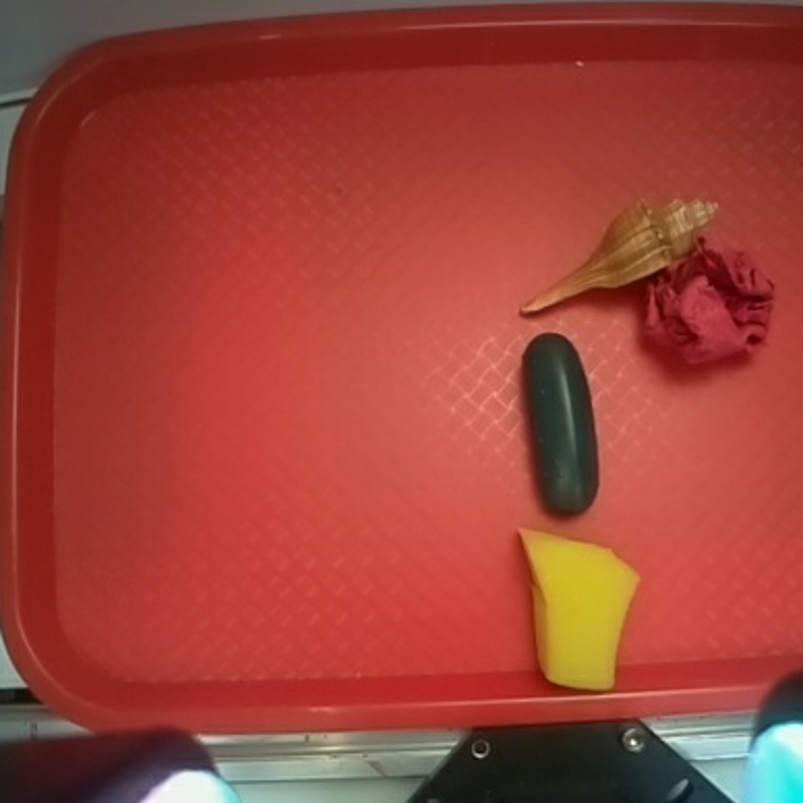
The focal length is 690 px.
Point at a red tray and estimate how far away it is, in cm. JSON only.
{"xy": [183, 408], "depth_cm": 27.4}
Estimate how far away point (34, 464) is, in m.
0.268
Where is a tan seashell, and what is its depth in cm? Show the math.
Position in the image: (630, 253)
Edge pixels: (555, 284), (716, 204)
Apparent size = sqrt((716 - 555)^2 + (284 - 204)^2) = 180 px
Real size: about 7.0 cm
Depth = focal length * real size / apparent size = 690 * 7.0 / 180 = 26.8 cm
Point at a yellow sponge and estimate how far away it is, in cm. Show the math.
Position in the image: (578, 605)
Edge pixels: (550, 682), (582, 543)
Apparent size = sqrt((582 - 550)^2 + (682 - 543)^2) = 143 px
Real size: about 5.2 cm
Depth = focal length * real size / apparent size = 690 * 5.2 / 143 = 25.1 cm
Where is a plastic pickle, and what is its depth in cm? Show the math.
Position in the image: (561, 423)
Edge pixels: (548, 333), (574, 515)
Apparent size = sqrt((574 - 548)^2 + (515 - 333)^2) = 184 px
Real size: about 7.1 cm
Depth = focal length * real size / apparent size = 690 * 7.1 / 184 = 26.6 cm
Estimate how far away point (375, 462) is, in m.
0.275
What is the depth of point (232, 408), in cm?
27.5
